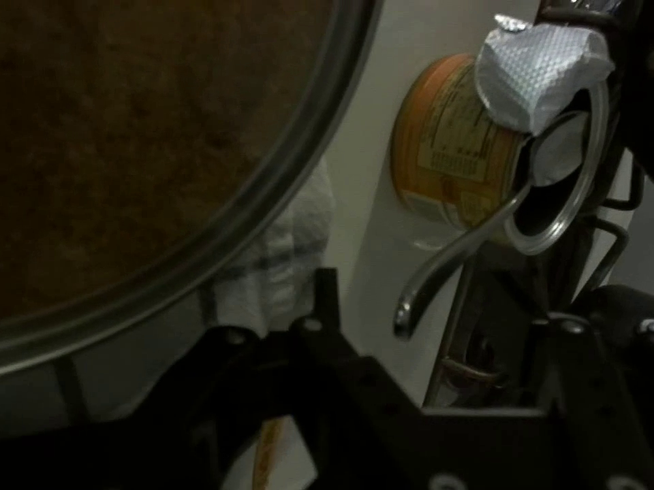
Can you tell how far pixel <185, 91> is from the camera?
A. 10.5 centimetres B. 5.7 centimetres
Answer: A.
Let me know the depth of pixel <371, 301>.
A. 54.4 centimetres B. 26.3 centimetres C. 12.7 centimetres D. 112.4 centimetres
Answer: B.
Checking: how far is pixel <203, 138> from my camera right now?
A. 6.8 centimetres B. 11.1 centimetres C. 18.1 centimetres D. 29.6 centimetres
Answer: B.
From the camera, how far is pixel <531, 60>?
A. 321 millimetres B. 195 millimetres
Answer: B.
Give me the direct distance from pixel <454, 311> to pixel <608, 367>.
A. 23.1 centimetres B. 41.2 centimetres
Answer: A.
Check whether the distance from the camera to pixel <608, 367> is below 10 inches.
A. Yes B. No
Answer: A.
